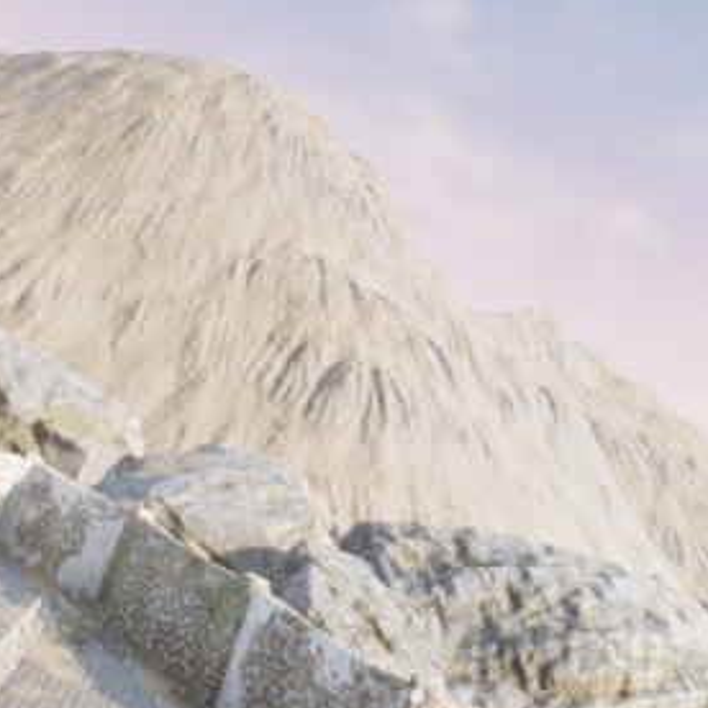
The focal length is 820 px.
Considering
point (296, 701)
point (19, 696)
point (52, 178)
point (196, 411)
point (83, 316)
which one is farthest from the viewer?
point (52, 178)

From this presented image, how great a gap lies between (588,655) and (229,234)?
5465 cm

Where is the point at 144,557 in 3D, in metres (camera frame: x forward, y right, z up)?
(26.39, -6.49, -5.97)

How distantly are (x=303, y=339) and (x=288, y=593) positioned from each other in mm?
39971

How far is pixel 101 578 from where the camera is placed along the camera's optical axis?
2770 cm

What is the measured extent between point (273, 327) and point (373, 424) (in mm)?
12100

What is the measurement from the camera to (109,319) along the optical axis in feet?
191

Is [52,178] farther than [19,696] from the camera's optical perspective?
Yes

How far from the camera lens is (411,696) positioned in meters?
18.6

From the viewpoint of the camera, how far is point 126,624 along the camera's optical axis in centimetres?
2590

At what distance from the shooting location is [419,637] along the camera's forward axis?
83.6 feet

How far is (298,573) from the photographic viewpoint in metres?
25.8

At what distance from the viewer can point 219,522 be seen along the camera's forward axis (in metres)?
28.7

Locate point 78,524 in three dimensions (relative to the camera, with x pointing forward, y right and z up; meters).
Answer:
(28.80, -9.40, -5.51)

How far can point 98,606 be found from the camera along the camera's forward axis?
26757 millimetres

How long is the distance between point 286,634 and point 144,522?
24.7ft

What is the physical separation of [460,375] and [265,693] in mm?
55987

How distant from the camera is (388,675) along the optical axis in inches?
756

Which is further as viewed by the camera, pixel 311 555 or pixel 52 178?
pixel 52 178

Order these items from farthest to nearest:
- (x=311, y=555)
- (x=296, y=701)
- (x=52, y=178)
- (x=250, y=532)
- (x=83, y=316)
(x=52, y=178)
(x=83, y=316)
(x=250, y=532)
(x=311, y=555)
(x=296, y=701)

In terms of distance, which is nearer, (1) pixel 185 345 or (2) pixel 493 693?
(2) pixel 493 693

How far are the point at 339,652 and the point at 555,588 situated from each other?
11.0 meters

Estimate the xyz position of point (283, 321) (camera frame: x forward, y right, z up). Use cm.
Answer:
(6602, -582, 293)
